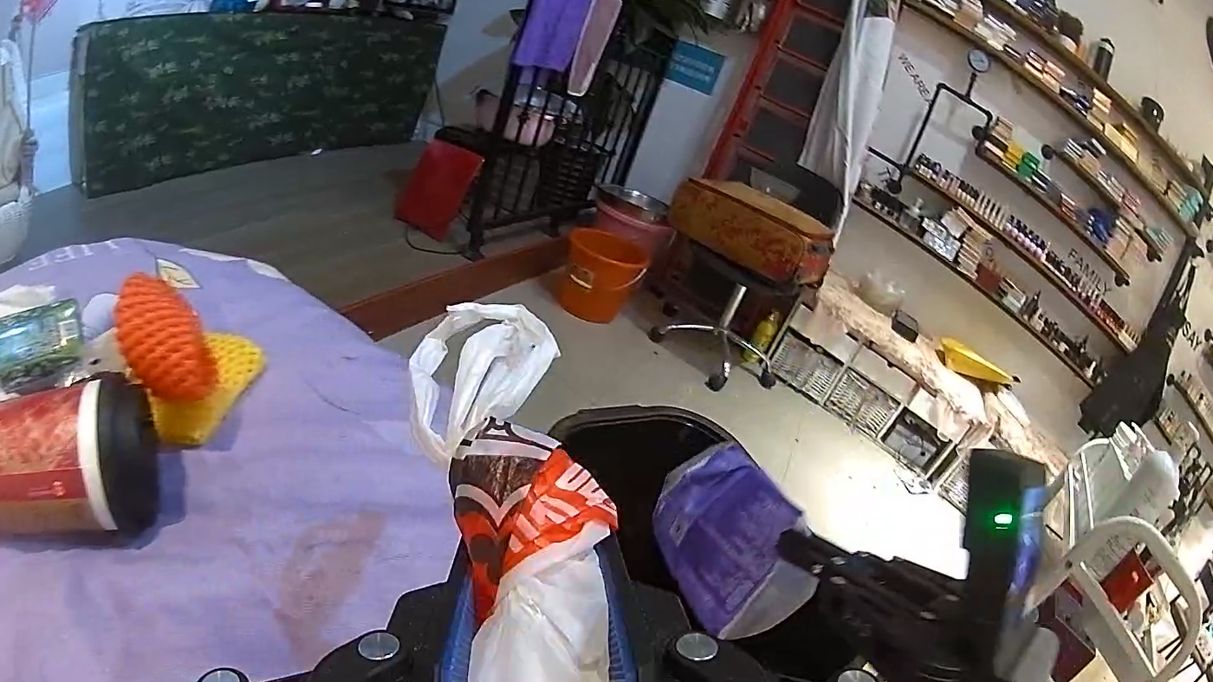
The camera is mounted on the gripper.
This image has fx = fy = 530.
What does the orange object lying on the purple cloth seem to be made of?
Knitted or crocheted yarn
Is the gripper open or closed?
The gripper is holding a plastic bag between its jaws, so it is not fully closed.
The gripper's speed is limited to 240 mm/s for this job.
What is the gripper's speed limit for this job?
The gripper's speed limit is 240 mm/s.
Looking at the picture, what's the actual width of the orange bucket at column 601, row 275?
24 cm
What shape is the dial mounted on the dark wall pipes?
Round
